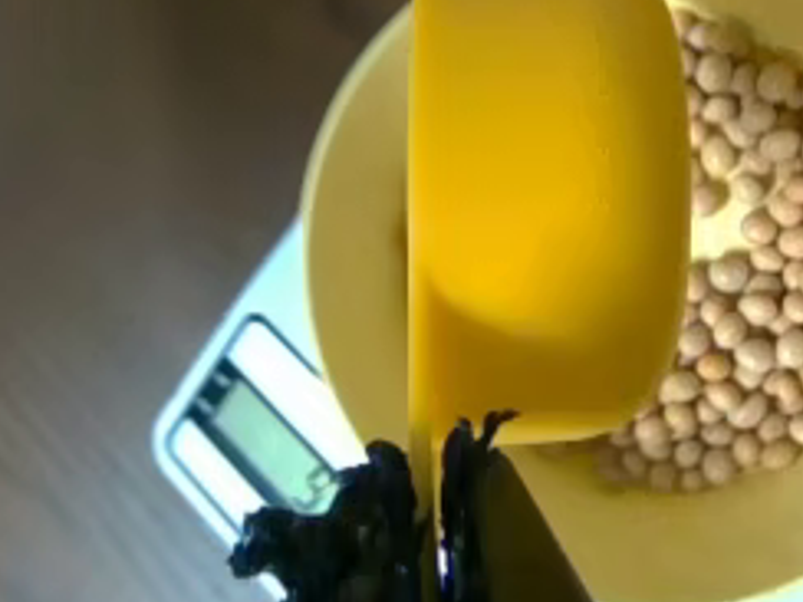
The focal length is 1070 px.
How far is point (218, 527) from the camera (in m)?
0.30
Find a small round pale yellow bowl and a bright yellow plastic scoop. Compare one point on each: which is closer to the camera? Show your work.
Small round pale yellow bowl: at (696, 551), depth ≈ 19.3 cm
Bright yellow plastic scoop: at (544, 83), depth ≈ 11.7 cm
Comparison: 11.7 < 19.3
Closer: bright yellow plastic scoop
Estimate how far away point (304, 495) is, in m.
0.28
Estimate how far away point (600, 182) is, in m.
0.12
